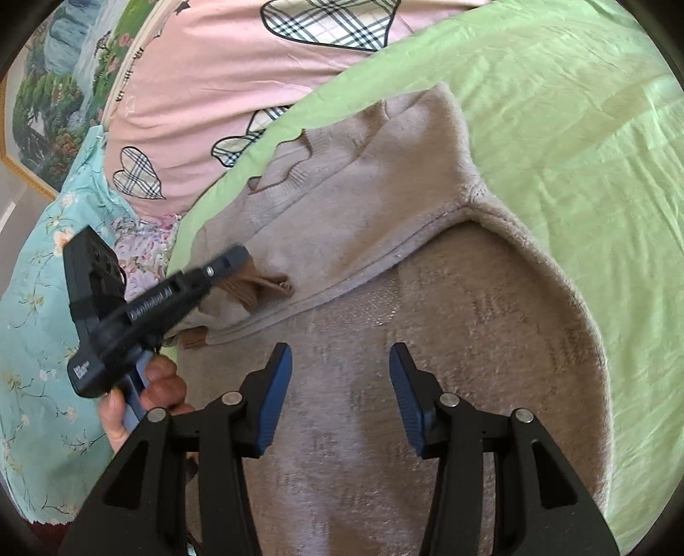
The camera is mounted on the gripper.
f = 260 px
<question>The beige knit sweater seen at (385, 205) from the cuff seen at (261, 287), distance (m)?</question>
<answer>0.127 m.</answer>
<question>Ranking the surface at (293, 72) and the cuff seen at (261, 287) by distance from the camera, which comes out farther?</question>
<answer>The surface at (293, 72).</answer>
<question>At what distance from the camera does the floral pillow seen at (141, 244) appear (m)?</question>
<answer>0.593 m.</answer>
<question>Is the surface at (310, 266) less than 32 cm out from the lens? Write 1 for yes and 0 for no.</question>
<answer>1</answer>
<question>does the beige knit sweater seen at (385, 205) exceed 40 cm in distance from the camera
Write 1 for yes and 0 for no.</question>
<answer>0</answer>
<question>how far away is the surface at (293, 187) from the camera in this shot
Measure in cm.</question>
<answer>30.1 cm.</answer>
